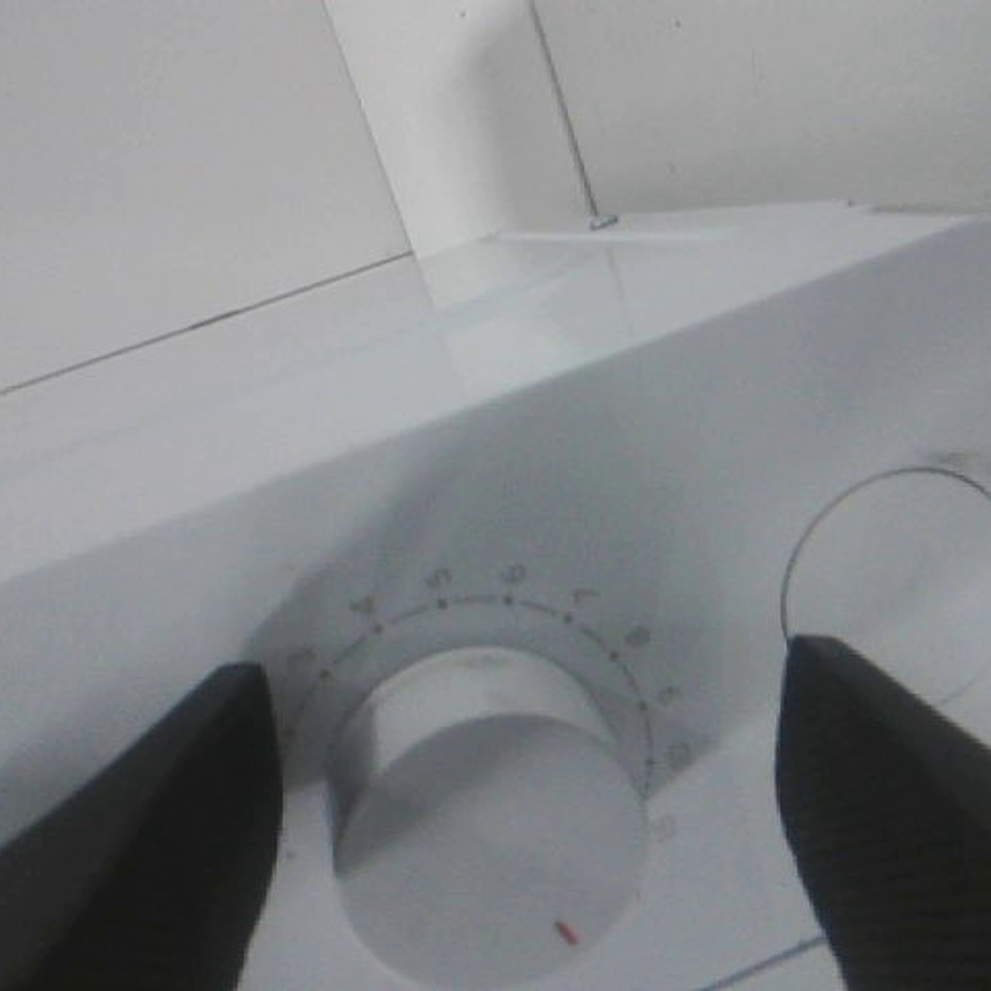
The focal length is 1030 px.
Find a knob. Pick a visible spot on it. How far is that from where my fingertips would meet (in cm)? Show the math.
Where the fingertips would meet: pixel (504, 727), depth ≈ 12.0 cm
Knob: pixel (490, 806), depth ≈ 11.4 cm
Ahead = object depth - fingertip depth = 11.4 - 12.0 = -0.6 cm
Right of the fingertips ≈ -0.2 cm
Down from the fingertips ≈ 0.7 cm
Distance = sqrt(ahead^2 + right^2 + down^2) = sqrt((-0.6)^2 + (-0.2)^2 + 0.7^2) = 0.9 cm
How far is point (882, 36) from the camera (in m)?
0.178
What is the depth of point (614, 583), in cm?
12.8
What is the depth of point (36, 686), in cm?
11.8
